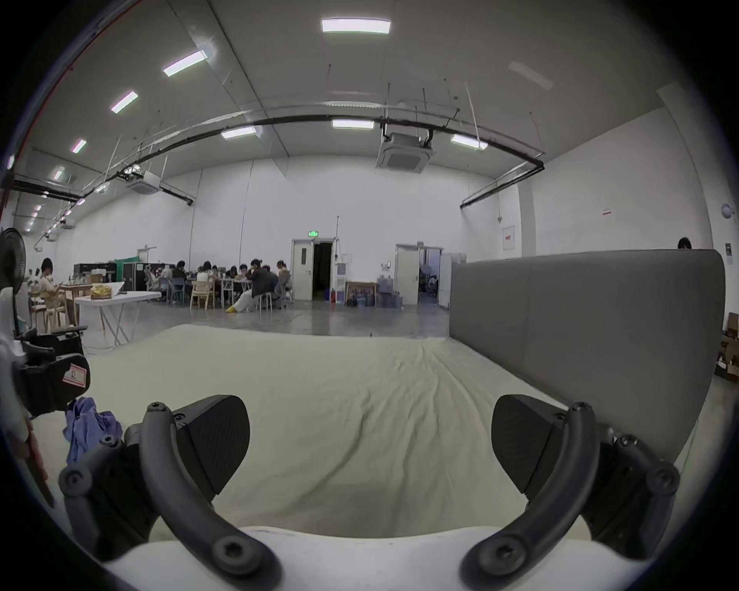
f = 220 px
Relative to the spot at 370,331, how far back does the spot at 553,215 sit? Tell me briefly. Roughly 1.49 m farther from the camera.
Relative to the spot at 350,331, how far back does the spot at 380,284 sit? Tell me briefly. Roughly 3.16 m farther from the camera.
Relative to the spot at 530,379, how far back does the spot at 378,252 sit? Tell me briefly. Roughly 6.74 m farther from the camera.
